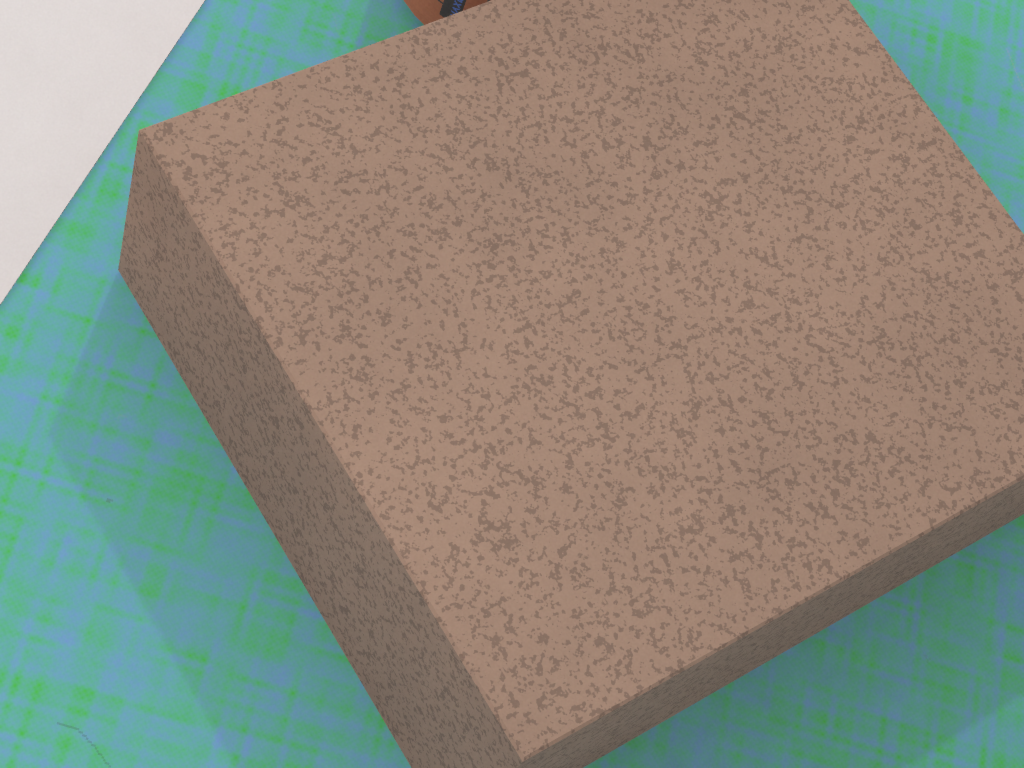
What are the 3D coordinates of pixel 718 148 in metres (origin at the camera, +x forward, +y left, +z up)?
(0.591, -0.060, 0.068)

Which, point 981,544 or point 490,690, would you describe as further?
point 981,544

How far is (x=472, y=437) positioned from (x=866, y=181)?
0.152 metres

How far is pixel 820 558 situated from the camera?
538 millimetres

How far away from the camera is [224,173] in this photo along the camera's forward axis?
21.53 inches

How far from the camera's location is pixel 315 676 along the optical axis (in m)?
0.571

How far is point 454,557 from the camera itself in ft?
1.682

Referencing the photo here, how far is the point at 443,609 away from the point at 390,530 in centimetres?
2.4

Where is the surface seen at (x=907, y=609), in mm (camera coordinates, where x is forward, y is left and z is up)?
(627, -121, -69)

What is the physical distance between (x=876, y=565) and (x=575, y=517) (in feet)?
0.283

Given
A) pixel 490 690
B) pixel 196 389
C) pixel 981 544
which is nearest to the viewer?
pixel 490 690

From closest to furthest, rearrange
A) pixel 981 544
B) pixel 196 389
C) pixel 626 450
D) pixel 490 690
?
pixel 490 690, pixel 626 450, pixel 196 389, pixel 981 544

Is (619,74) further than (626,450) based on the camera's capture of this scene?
Yes

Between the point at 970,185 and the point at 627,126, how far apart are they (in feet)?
0.349

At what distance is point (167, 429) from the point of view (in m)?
0.594

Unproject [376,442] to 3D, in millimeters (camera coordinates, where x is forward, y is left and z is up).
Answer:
(522, 35, -15)

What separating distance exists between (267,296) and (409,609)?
0.090 m

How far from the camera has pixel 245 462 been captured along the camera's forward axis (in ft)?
1.912

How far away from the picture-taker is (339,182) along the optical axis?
21.83 inches

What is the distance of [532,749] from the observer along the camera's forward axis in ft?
1.623

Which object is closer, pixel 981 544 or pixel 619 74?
pixel 619 74

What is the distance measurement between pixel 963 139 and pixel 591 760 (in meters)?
0.276

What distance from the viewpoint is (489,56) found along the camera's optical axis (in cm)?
58.6
